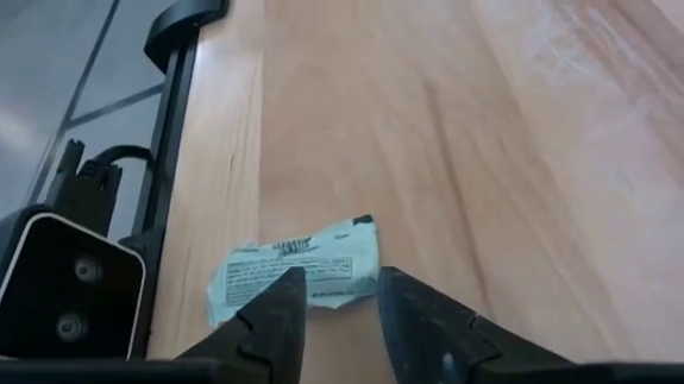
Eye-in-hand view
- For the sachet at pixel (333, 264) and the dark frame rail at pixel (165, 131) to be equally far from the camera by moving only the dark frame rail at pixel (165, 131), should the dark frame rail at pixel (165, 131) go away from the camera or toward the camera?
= toward the camera
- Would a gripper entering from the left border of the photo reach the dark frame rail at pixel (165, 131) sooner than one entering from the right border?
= yes
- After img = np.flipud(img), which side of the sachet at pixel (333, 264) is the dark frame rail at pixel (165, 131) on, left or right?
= left
